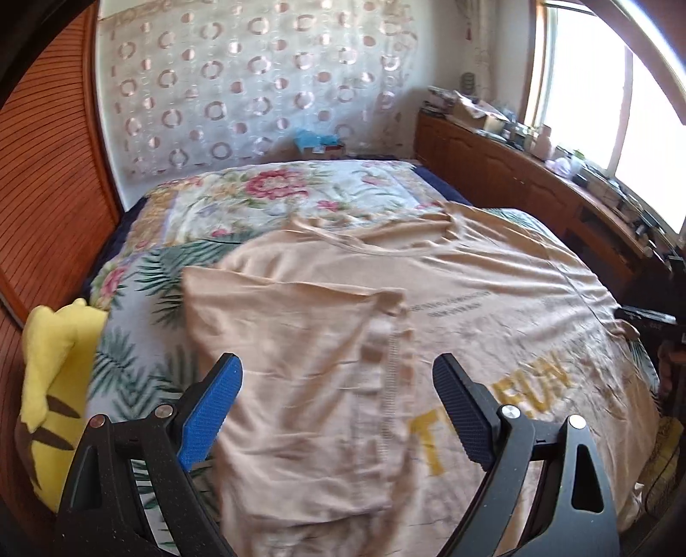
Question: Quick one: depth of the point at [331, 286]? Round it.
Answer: 22 cm

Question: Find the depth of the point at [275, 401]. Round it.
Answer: 15 cm

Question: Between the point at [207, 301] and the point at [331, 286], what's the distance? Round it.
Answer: 10 cm

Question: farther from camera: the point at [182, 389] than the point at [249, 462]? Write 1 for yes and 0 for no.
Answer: 1

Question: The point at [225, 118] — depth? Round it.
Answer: 137 cm

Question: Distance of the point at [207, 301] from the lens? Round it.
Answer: 19 cm

